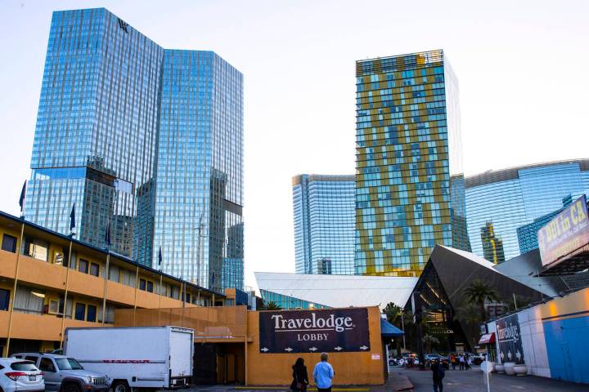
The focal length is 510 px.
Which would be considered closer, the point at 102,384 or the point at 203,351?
the point at 102,384

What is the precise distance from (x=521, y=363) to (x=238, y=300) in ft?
156

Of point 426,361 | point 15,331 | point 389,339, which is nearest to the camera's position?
point 15,331

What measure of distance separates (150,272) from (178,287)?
8814mm

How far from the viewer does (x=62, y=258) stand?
3509 centimetres

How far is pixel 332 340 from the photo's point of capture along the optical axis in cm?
3047

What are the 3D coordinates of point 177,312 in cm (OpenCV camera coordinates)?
(-798, 792, 3456)

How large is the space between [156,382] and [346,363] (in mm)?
12244

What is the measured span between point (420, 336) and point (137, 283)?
2597cm

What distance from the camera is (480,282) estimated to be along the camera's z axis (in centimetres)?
7106

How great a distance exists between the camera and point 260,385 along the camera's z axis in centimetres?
3039

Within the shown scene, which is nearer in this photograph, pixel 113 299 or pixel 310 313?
pixel 310 313

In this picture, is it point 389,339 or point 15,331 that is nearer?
point 15,331

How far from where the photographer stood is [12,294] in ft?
99.0

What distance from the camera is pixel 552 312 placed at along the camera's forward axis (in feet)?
97.7

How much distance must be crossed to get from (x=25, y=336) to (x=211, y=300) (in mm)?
34015

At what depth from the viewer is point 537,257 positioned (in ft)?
242

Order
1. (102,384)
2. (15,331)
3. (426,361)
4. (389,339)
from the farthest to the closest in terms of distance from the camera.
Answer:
1. (426,361)
2. (389,339)
3. (15,331)
4. (102,384)

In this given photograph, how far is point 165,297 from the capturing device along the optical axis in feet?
158

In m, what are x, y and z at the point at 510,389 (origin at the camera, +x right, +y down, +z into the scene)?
(10.88, 9.73, 25.58)

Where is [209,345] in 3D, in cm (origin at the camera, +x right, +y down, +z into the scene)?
(-537, 938, 3194)

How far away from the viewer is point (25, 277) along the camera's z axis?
97.3ft

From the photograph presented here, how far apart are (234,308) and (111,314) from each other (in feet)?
46.2
